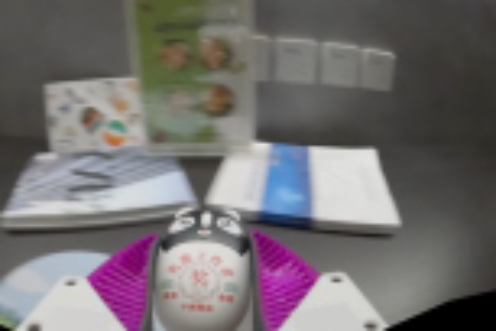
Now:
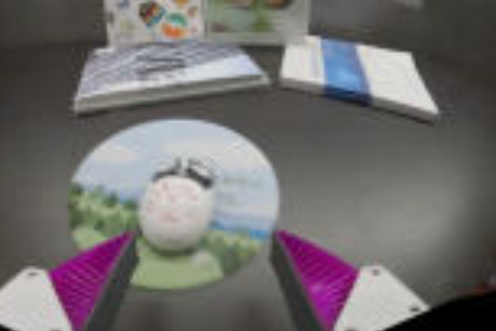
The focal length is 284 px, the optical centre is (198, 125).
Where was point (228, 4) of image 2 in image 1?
[165, 115]
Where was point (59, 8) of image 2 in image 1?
[12, 102]
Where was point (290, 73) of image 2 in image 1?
[219, 198]
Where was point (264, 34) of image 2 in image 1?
[205, 144]
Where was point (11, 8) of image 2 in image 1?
out of view
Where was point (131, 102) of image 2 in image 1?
[52, 225]
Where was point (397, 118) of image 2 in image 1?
[344, 239]
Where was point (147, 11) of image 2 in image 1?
[88, 117]
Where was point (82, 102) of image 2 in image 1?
[10, 219]
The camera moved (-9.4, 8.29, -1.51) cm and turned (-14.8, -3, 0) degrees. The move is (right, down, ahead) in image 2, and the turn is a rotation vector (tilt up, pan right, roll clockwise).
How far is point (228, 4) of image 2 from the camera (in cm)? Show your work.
Match in image 1: (165, 115)
Lens distortion: too large to triangulate
Estimated depth ≈ 52.6 cm
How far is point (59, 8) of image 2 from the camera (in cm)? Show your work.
Match in image 1: (12, 102)
Lens distortion: too large to triangulate
Estimated depth ≈ 62.0 cm
